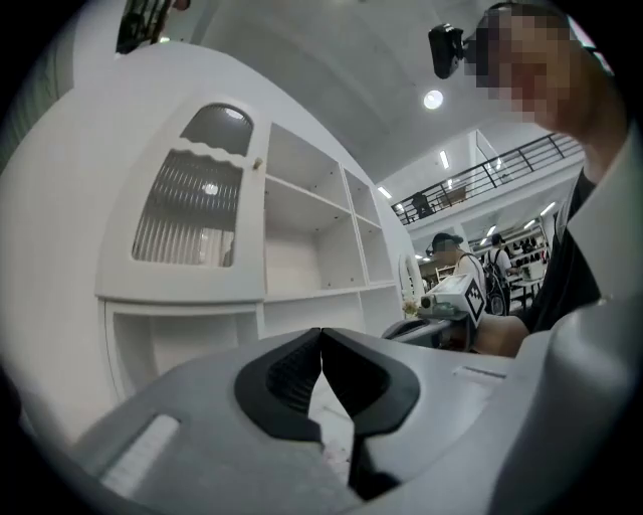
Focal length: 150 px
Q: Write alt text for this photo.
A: A gripper with black jaws in front of a white cabinet with open shelves, with people to the right.
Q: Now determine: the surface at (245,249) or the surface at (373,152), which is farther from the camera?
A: surface at (373,152)
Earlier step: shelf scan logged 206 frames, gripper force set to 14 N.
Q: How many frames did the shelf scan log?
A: 206 frames
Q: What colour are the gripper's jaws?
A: The gripper's jaws are black.
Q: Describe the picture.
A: A fisheye view past a gripper shows an empty white shelving unit with a ribbed glass door, a person wearing a head-mounted device on the right, and a bright indoor space with a railed upper level behind.
